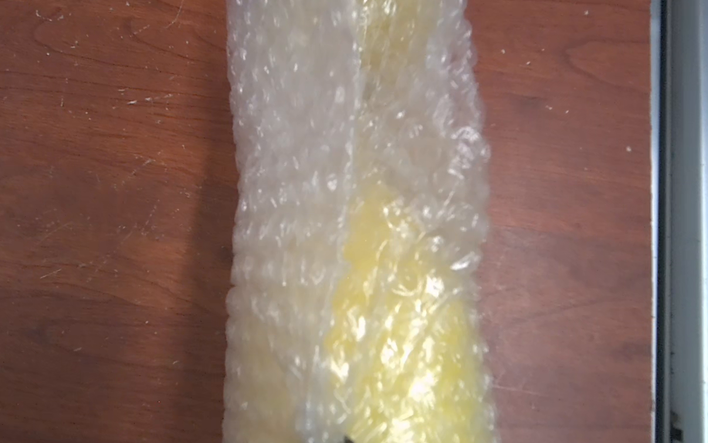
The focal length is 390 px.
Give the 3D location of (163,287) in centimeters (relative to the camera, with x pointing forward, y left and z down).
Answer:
(18.0, 8.9, 2.9)

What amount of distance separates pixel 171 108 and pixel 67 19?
0.251 feet

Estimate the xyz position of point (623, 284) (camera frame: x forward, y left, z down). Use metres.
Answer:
(0.191, -0.126, 0.028)

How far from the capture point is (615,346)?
185 mm

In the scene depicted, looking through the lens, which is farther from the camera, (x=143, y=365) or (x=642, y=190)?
(x=642, y=190)

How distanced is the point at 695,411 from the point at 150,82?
299 mm

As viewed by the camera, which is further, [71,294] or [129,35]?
[129,35]

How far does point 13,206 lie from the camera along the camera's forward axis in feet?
0.603

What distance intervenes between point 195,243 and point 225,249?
0.015m

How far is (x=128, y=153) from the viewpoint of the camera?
7.51 inches

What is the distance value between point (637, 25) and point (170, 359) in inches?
11.17

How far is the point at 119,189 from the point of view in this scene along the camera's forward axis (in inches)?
7.37

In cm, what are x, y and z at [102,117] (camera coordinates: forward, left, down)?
(19.4, 12.7, -4.9)

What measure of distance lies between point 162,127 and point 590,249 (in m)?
0.217

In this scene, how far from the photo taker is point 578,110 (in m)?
0.206

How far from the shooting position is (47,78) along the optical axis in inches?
7.74

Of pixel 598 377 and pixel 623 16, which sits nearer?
pixel 598 377

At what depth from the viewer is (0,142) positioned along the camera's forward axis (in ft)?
0.621

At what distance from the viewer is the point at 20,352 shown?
0.172m

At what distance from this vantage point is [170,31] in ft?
0.669
